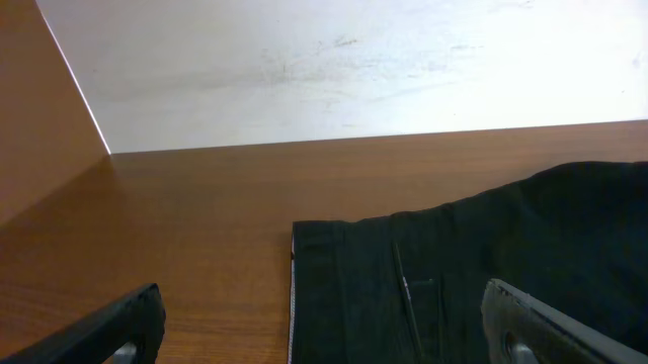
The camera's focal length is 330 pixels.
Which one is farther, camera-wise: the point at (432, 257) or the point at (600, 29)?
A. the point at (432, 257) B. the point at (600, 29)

B. the point at (600, 29)

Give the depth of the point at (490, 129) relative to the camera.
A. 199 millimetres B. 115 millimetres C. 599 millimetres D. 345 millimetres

C. 599 millimetres

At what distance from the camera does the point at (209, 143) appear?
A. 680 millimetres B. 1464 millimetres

A. 680 millimetres

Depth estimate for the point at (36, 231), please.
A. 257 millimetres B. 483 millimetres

B. 483 millimetres

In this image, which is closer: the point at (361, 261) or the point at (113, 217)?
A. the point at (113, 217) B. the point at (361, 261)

B. the point at (361, 261)

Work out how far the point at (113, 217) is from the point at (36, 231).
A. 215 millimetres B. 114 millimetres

B. 114 millimetres

